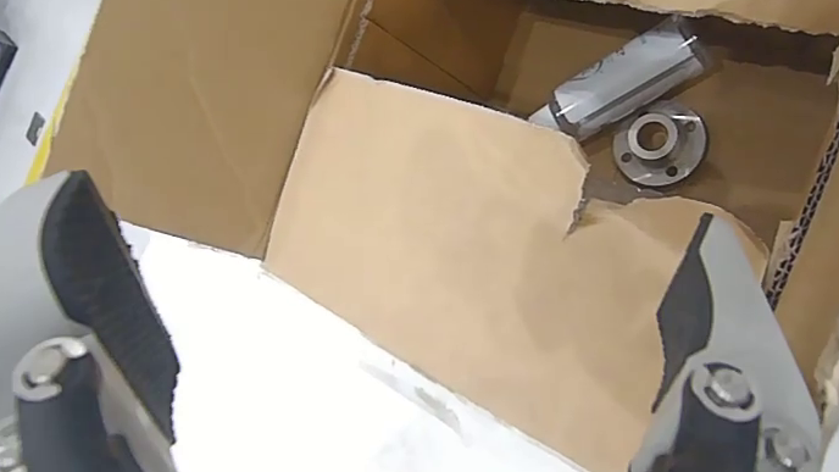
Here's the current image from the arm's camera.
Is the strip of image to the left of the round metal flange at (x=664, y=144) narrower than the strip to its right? no
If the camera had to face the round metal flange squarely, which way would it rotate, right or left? right
